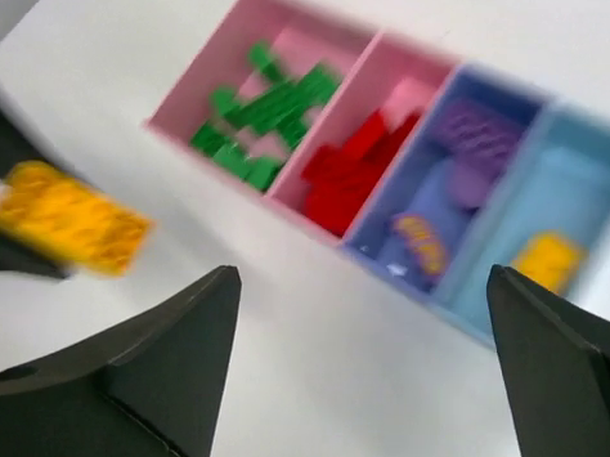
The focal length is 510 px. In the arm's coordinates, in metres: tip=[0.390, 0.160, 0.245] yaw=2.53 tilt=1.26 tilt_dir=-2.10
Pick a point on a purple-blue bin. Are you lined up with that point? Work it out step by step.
Purple-blue bin: at (461, 152)
Going straight down, the gripper lands at: (453, 361)
Gap right in the picture ≈ 0.022 m
Gap up in the picture ≈ 0.144 m
Picture right, in the arm's axes = (cos(yaw), sin(yaw)) = (cos(2.53), sin(2.53)) = (-0.819, 0.574)
Picture up, in the arm's axes = (-sin(yaw), cos(yaw)) = (-0.574, -0.819)
Move = gap right × picture right + gap up × picture up = 0.022 × (-0.819, 0.574) + 0.144 × (-0.574, -0.819) = (-0.101, -0.105) m
New position = tip + move = (0.390, 0.160) + (-0.101, -0.105) = (0.289, 0.055) m
Length of the move = √((-0.101)² + (-0.105)²) = 0.146 m
Lined up (within 0.02 m)? 0.146 ≥ 0.02, so no
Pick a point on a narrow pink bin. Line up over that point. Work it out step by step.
Narrow pink bin: at (398, 79)
Going straight down, the gripper lands at: (453, 361)
Gap right in the picture ≈ -0.031 m
Gap up in the picture ≈ 0.247 m
Picture right, in the arm's axes = (cos(yaw), sin(yaw)) = (cos(2.53), sin(2.53)) = (-0.819, 0.574)
Picture up, in the arm's axes = (-sin(yaw), cos(yaw)) = (-0.574, -0.819)
Move = gap right × picture right + gap up × picture up = -0.031 × (-0.819, 0.574) + 0.247 × (-0.574, -0.819) = (-0.116, -0.220) m
New position = tip + move = (0.390, 0.160) + (-0.116, -0.220) = (0.274, -0.060) m
Length of the move = √((-0.116)² + (-0.220)²) = 0.249 m
Lined up before moving (within 0.02 m)? 0.249 ≥ 0.02, so no
